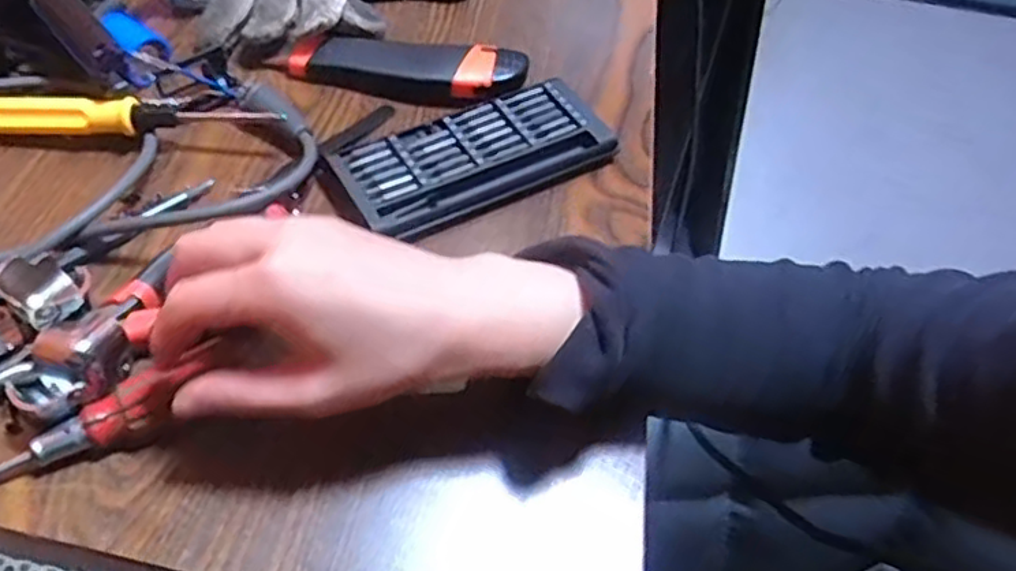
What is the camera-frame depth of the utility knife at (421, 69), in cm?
47.9
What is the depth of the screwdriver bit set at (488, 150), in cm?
43.7
